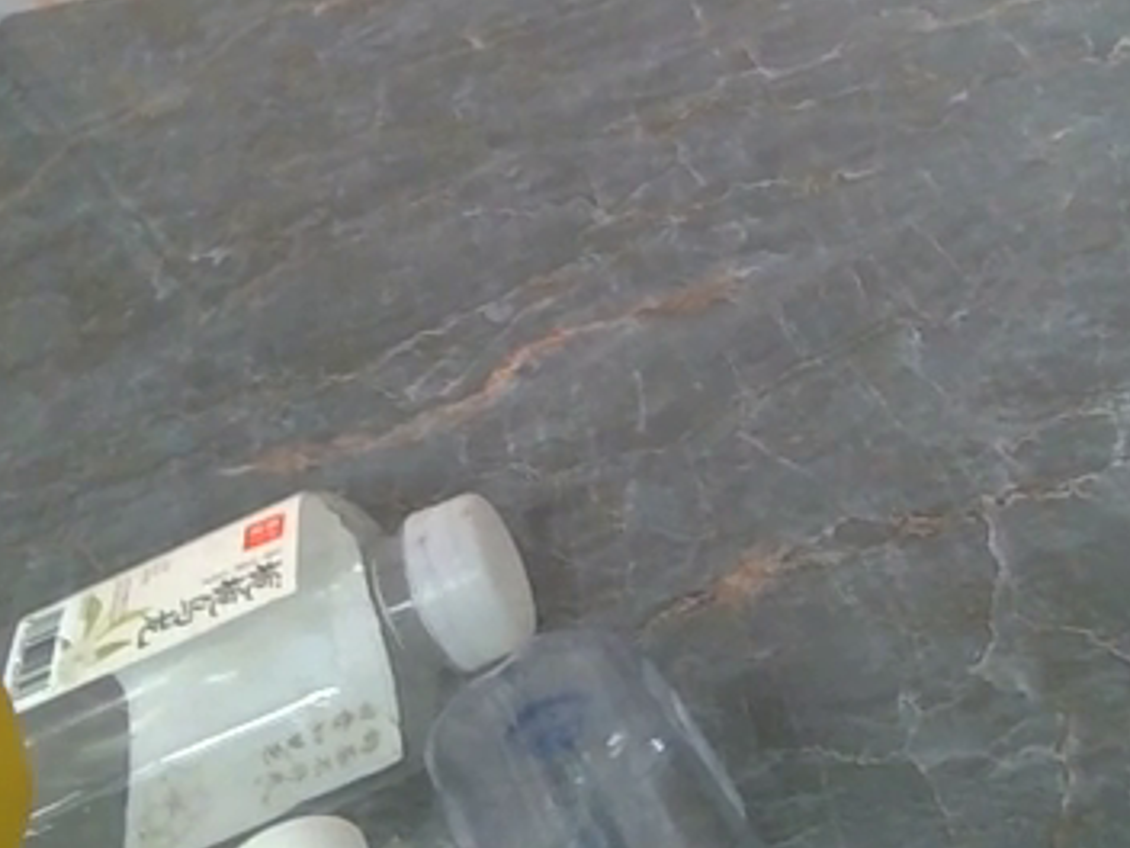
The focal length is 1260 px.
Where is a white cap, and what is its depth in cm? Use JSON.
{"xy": [470, 583], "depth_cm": 29.0}
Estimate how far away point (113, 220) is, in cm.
53.9
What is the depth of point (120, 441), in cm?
43.4
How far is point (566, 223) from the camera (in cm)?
42.8
